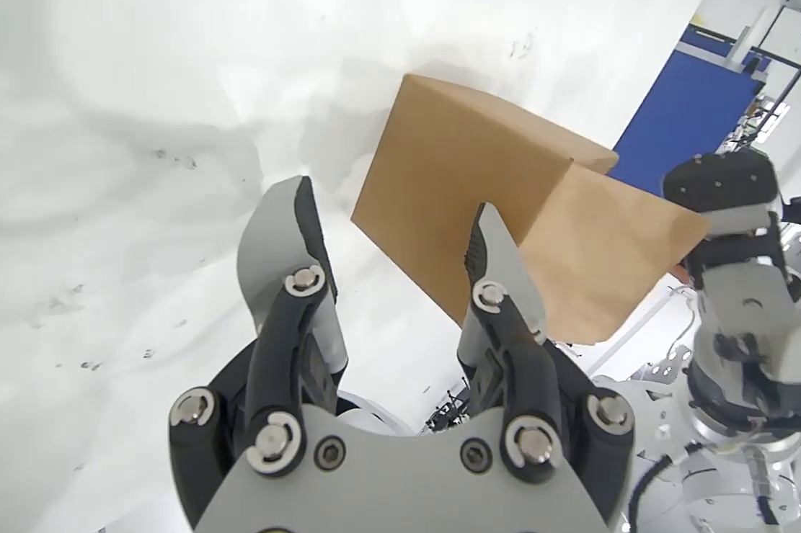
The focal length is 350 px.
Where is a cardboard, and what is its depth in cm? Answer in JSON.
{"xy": [596, 240], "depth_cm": 13.2}
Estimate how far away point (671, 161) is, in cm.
89.9
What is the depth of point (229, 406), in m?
0.074
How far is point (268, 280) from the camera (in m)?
0.092
